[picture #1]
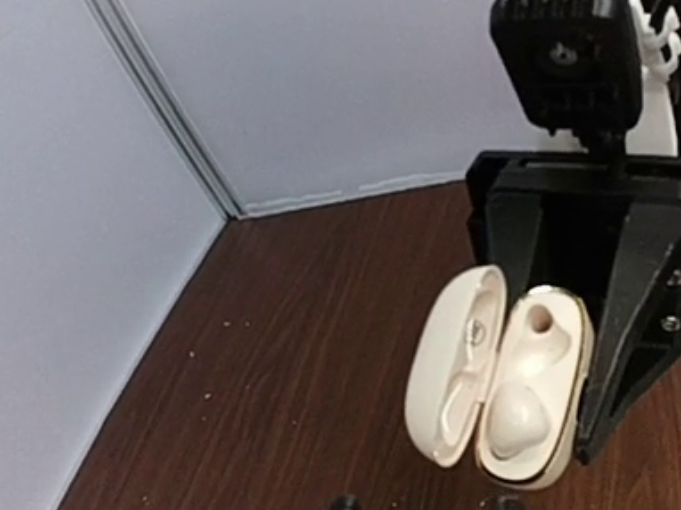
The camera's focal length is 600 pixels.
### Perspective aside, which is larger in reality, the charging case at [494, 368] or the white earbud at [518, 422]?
charging case

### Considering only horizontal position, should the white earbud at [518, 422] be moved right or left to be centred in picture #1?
left

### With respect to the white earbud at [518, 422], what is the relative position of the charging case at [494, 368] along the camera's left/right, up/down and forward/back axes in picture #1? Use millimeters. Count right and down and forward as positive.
[-4, -9, +17]

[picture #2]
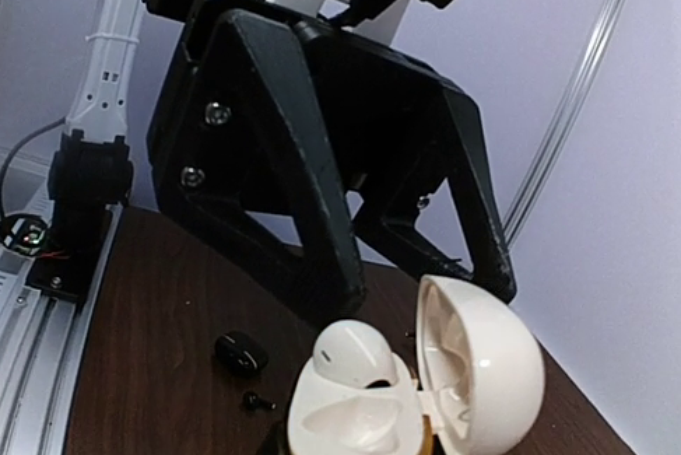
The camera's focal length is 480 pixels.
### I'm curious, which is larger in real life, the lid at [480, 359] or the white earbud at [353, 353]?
lid

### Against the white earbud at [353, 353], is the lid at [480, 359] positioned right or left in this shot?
right

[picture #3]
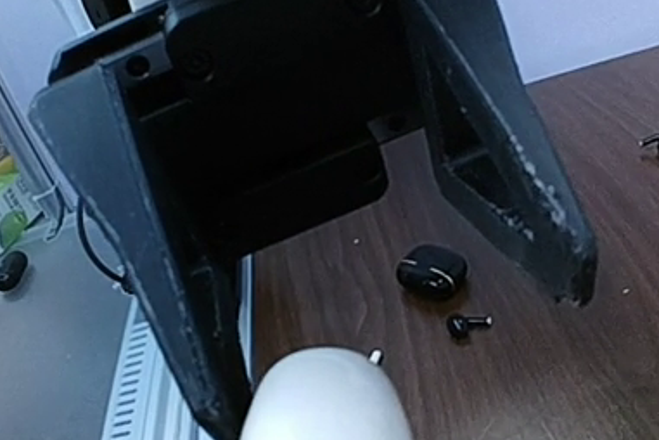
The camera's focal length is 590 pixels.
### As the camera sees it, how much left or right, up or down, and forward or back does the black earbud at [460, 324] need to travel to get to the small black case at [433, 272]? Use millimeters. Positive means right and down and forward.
[-15, -34, +32]

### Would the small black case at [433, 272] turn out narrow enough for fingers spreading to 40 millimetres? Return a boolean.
False

